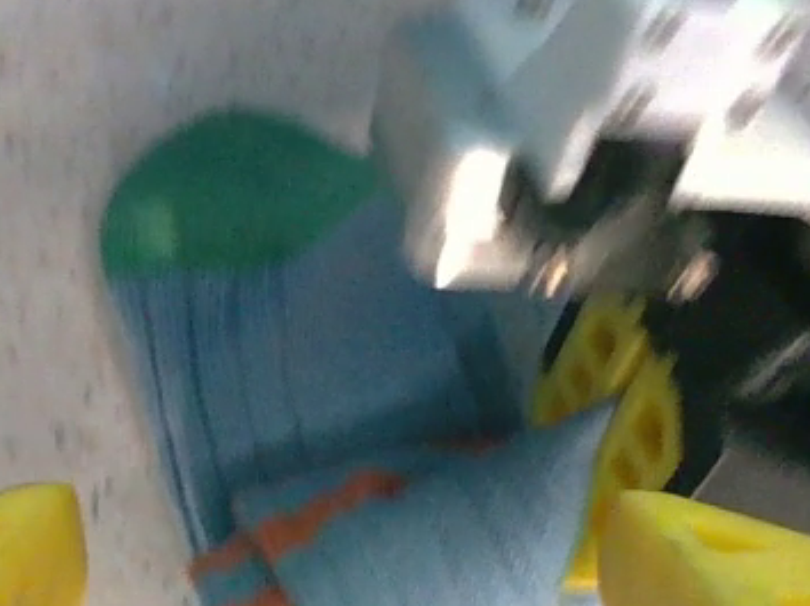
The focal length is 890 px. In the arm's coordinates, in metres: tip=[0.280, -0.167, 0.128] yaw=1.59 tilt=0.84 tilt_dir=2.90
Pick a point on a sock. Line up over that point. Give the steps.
Sock: at (282, 394)
Going straight down, the gripper lands at: (198, 524)
Error right in the picture ≈ 0.018 m
Error up in the picture ≈ 0.028 m
Picture right, in the arm's axes = (cos(yaw), sin(yaw)) = (cos(1.59), sin(1.59)) = (-0.019, 1.000)
Picture up, in the arm's axes = (-sin(yaw), cos(yaw)) = (-1.000, -0.019)
Move = error right · picture right + error up · picture up = 0.018 · (-0.019, 1.000) + 0.028 · (-1.000, -0.019) = (-0.028, 0.017) m
Goal = tip + move = (0.280, -0.167) + (-0.028, 0.017) = (0.252, -0.150) m
Length of the move = √((-0.028)² + 0.017²) = 0.033 m
Already lined up (within 0.02 m)? 0.033 ≥ 0.02, so no
